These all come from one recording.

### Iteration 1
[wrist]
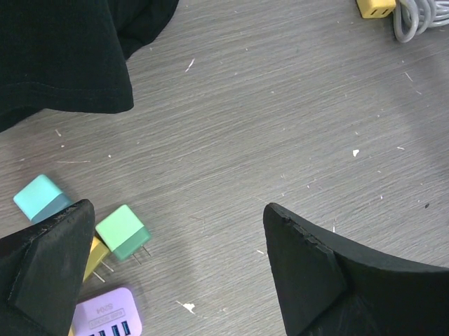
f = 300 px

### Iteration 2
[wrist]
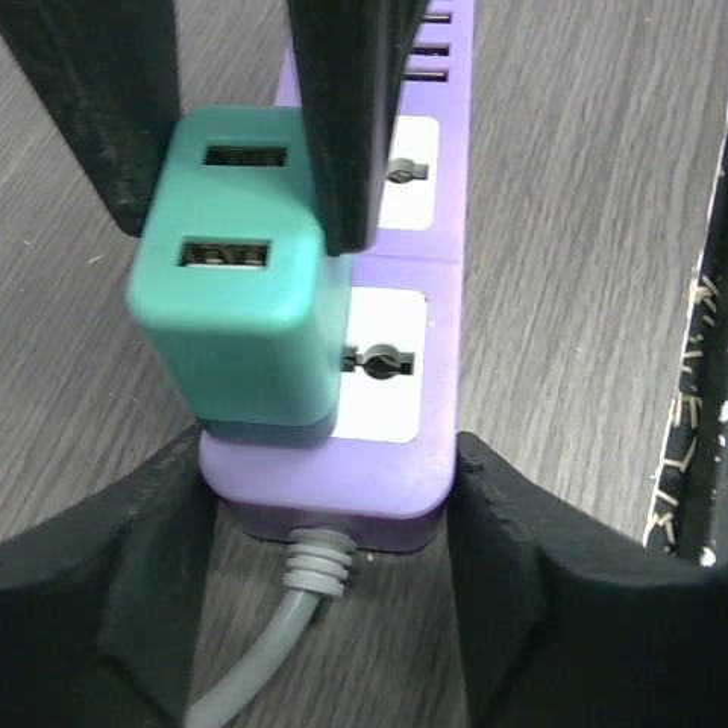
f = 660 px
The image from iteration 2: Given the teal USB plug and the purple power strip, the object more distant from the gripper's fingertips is the teal USB plug.
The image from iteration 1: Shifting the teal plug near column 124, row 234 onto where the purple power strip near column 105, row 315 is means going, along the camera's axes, 13 mm to the left, 71 mm down and 25 mm back.
